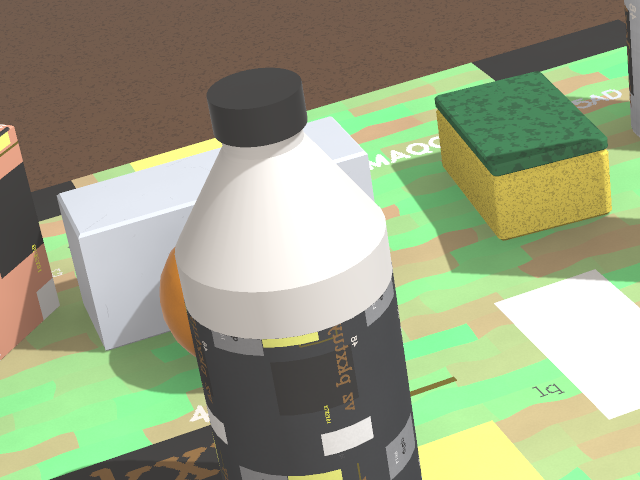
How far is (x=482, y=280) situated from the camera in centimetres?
73.7

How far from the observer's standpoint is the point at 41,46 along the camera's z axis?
3.08 metres

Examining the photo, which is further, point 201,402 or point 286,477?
point 201,402

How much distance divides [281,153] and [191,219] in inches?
1.61

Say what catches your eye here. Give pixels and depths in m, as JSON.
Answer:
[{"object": "sponge", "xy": [524, 155], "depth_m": 0.748}]

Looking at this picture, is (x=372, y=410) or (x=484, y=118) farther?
(x=484, y=118)

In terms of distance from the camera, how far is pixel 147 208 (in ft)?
2.34

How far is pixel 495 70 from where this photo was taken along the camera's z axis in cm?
92.8

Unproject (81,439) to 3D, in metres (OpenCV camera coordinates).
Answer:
(-0.096, 0.080, 0.675)

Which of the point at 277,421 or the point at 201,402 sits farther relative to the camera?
the point at 201,402

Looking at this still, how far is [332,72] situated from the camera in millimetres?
2789

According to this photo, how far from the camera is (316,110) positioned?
91.6cm

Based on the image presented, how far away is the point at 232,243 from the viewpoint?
520mm

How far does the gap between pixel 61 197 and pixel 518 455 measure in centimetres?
23.8

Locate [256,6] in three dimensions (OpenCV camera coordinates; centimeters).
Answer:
(-11.8, -43.2, 310.0)

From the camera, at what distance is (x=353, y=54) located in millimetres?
2842

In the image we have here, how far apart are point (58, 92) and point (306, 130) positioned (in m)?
2.18

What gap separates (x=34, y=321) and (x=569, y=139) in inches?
10.02
